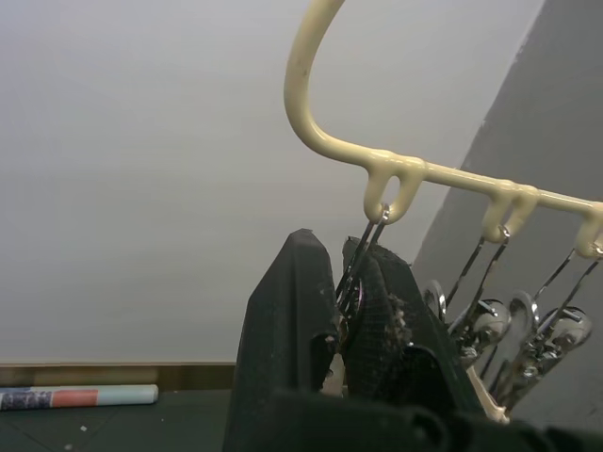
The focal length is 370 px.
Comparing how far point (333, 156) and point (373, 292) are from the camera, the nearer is point (373, 292).
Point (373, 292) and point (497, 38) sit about 74.8 cm from each other.
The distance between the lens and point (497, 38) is 65.0 cm.
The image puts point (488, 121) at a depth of 71.9 cm.
